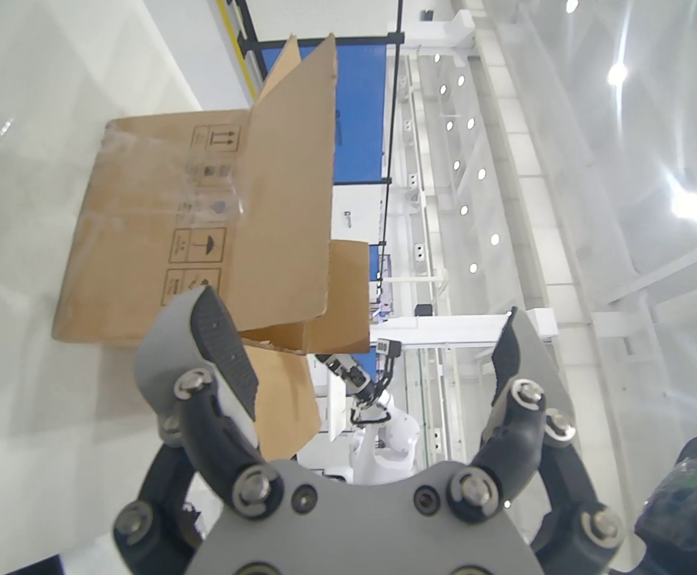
Along the viewing direction, how far away is point (88,109)? (Unit: cm) Number only.
29.2
Along the viewing direction, how far away is point (87,266)? (Unit: cm) Number only.
25.6
Along the viewing direction, how far away is point (74,217)? (Unit: cm) Number only.
27.6
Along the viewing direction, how far away is point (67,120)? (Unit: cm) Number only.
27.2
Along the viewing direction, how far away is point (63,339)? (Unit: cm) Number only.
24.4
Along the viewing direction, how far away is point (233,122)? (Unit: cm) Number only.
29.3
What's the camera depth reading for point (55,294)? (Unit: cm) Number only.
25.6
